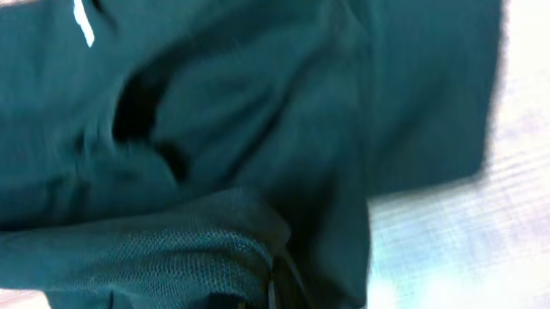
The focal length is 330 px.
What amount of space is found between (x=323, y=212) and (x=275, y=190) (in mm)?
31

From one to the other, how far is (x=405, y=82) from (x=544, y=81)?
0.06 m

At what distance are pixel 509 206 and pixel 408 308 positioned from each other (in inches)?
3.05

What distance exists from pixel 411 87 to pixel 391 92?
1.1cm

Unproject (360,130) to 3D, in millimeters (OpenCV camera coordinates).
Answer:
(48, -14, 188)

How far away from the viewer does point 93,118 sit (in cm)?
21.3

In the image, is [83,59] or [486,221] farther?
[83,59]

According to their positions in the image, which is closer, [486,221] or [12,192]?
[486,221]

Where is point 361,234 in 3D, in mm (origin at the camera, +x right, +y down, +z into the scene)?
(50, 47, 195)

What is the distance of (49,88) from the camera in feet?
0.72

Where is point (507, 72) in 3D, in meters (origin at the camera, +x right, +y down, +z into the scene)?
(0.116, -0.041, 0.169)

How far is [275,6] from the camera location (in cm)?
18.5

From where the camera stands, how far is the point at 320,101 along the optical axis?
189mm

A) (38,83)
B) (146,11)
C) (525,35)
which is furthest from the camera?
(38,83)

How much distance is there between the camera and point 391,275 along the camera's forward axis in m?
0.19

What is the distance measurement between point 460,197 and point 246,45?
0.475ft

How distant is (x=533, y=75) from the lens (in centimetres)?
16.6

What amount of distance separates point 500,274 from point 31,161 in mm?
304

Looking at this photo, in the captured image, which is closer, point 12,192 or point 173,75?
point 173,75

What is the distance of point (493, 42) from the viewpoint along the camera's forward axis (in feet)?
0.56

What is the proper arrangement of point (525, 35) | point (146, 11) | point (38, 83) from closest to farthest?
1. point (525, 35)
2. point (146, 11)
3. point (38, 83)

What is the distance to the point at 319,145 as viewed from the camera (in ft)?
0.63

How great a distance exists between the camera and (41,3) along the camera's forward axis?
0.21 meters
